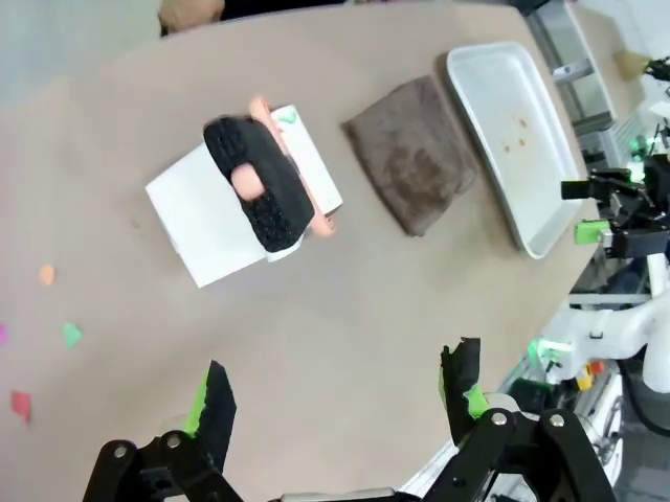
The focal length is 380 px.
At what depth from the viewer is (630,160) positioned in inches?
62.28

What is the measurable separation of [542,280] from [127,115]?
0.67m

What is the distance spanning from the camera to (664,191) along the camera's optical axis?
27.0cm

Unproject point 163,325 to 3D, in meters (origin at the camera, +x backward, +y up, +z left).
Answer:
(-0.302, -0.049, 0.156)

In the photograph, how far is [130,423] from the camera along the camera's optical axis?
27.9 centimetres

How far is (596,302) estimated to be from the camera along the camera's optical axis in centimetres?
194.1

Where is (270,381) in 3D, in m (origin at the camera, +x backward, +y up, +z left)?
(-0.353, -0.109, 0.071)

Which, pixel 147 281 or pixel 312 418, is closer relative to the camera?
pixel 147 281

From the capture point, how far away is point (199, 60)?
324 millimetres

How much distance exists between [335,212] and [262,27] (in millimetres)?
231

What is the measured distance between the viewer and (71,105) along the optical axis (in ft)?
0.85

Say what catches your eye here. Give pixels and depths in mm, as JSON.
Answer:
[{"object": "roller", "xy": [246, 182], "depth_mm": 193}, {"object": "scraps", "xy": [71, 335], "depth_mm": 258}, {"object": "cloth", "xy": [415, 152], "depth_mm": 442}]

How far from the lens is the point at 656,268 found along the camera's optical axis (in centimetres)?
154.2

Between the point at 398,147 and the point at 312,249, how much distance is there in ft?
0.54

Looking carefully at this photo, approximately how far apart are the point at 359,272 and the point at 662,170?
1.132 ft

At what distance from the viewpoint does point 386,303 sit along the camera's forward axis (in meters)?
0.43

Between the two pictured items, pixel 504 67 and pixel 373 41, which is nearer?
pixel 373 41

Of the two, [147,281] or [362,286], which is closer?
[147,281]
